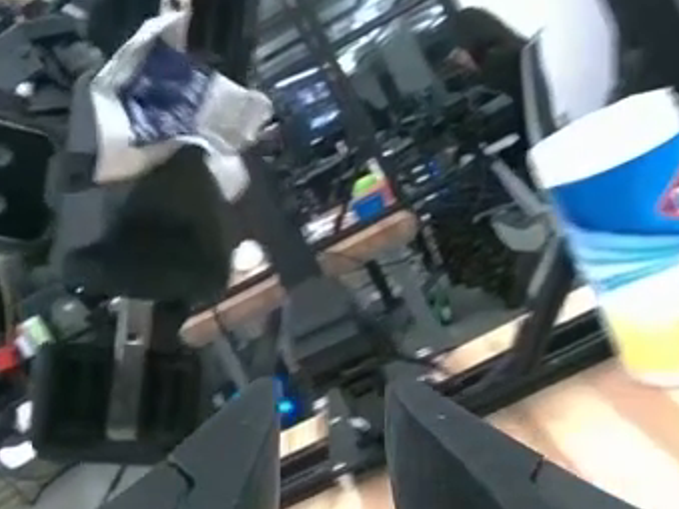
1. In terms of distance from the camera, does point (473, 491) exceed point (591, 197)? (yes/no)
No.
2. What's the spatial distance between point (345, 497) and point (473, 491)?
0.572 meters.
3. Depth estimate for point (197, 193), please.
0.194 meters.
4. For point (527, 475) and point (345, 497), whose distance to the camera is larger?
Point (345, 497).
